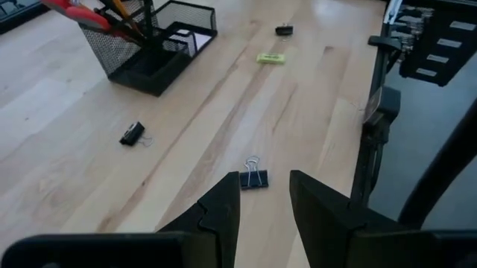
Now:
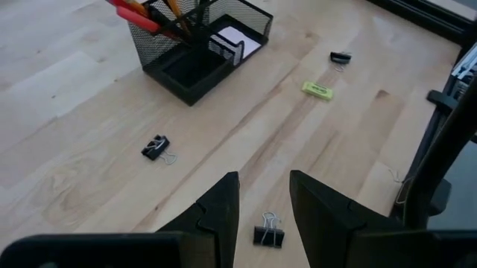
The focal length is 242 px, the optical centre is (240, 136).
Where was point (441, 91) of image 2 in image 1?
[379, 35]
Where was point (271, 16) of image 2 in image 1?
[213, 9]
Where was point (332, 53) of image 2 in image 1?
[276, 29]
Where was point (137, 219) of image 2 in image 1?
[126, 197]
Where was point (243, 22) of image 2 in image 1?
[191, 24]
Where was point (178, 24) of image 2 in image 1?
[128, 25]
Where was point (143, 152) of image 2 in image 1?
[121, 141]
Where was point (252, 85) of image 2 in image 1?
[211, 68]
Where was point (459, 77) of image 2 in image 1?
[390, 22]
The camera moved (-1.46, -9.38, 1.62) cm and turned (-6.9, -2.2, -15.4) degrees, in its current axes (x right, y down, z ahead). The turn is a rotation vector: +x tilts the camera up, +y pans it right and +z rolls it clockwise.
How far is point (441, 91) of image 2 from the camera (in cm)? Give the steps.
In image 1: (379, 35)
Lens distortion: small
Without the rotation = (379, 35) rotated by (6.9, 2.2, 15.4) degrees = (427, 42)
Disparity in y = 42 - 91 = -49 px
Pixels from centre = 42 - 136 = -94 px
Depth = (focal length × move down - pixels from centre × move ahead) / disparity = (242 × (-9.38) - (-94) × 1.62) / (-49) = (-2269.96 - (-152.28)) / (-49) = -2117.68 / (-49) = 43.2 cm
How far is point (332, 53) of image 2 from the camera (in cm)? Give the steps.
In image 1: (276, 29)
Lens distortion: small
Without the rotation = (276, 29) rotated by (6.9, 2.2, 15.4) degrees = (321, 7)
Disparity in y = 7 - 53 = -46 px
Pixels from centre = 7 - 136 = -129 px
Depth = (focal length × move down - pixels from centre × move ahead) / disparity = (242 × (-9.38) - (-129) × 1.62) / (-46) = (-2269.96 - (-208.98)) / (-46) = -2060.98 / (-46) = 44.8 cm
